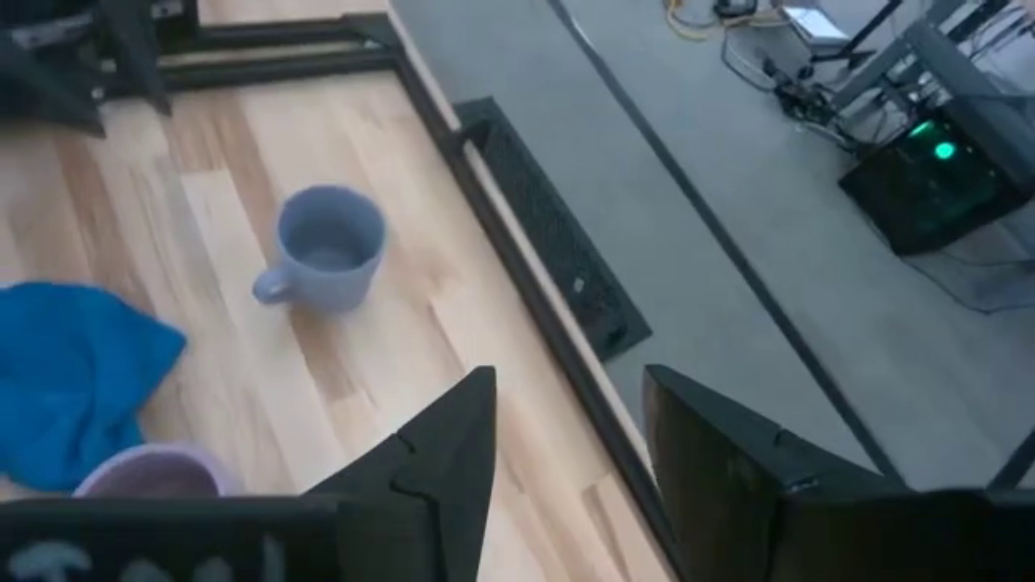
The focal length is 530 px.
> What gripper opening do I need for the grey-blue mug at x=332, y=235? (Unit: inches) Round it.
approximately 4 inches
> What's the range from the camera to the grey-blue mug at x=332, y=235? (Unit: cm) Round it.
approximately 49 centimetres
